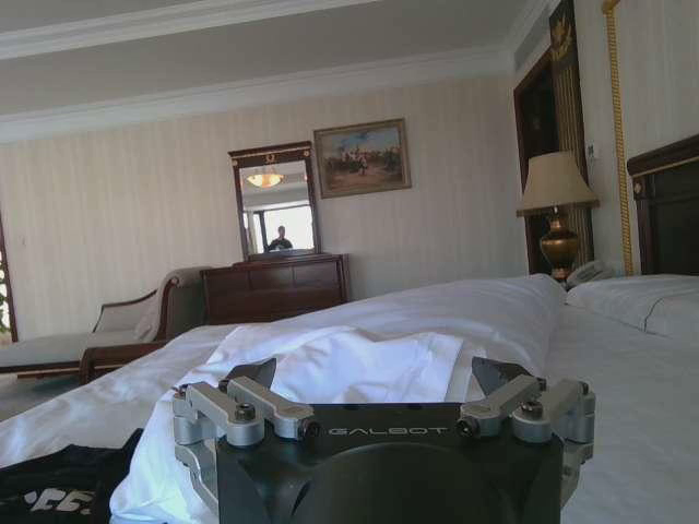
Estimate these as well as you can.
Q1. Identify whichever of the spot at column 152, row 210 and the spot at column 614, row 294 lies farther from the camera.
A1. the spot at column 152, row 210

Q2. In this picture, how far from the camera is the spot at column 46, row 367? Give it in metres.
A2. 3.39 m

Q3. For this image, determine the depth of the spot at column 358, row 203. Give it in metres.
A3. 3.78 m

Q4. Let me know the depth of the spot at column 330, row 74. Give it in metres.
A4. 3.73 m

